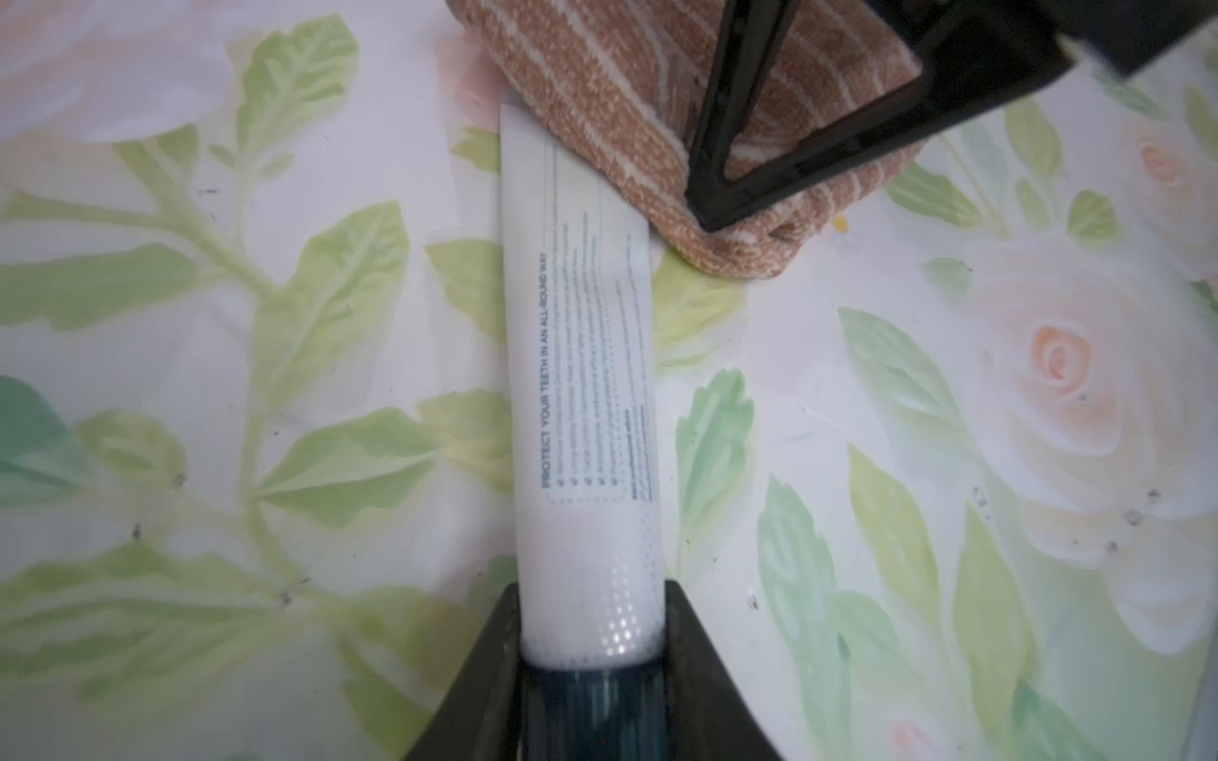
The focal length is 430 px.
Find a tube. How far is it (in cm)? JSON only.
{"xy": [577, 260], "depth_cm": 11.5}
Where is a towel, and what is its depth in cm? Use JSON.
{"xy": [606, 65], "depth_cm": 12.0}
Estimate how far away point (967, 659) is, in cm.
11.4
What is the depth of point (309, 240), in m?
0.111
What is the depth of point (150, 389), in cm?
9.5
